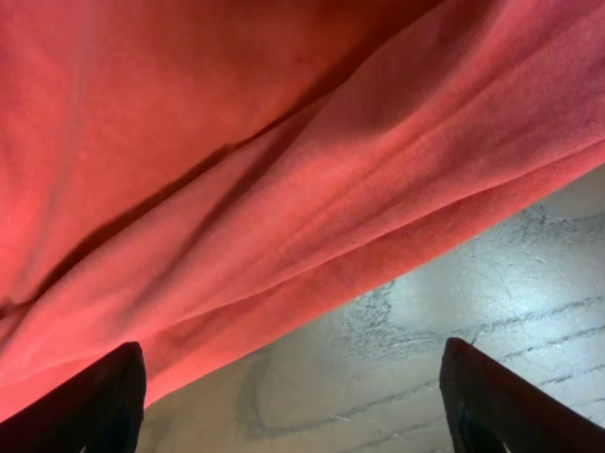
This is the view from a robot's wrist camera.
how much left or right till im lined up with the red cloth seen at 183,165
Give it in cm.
4 to the left

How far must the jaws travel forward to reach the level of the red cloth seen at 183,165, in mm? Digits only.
90

